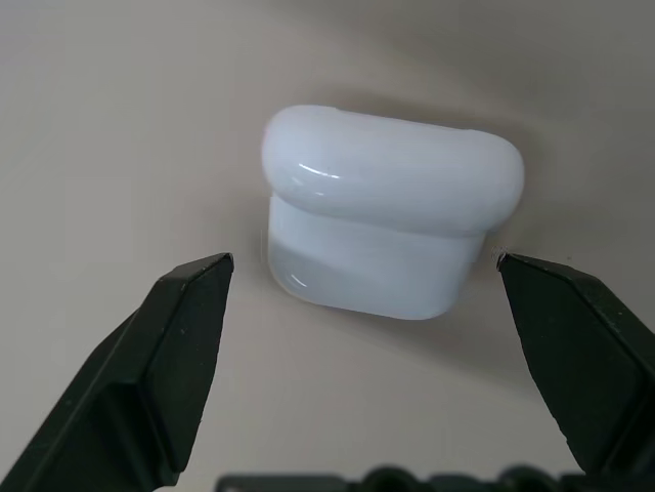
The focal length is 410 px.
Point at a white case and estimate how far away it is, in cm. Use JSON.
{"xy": [390, 224], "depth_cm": 8.4}
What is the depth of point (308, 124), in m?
0.08
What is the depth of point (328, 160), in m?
0.08
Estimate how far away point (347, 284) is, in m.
0.10
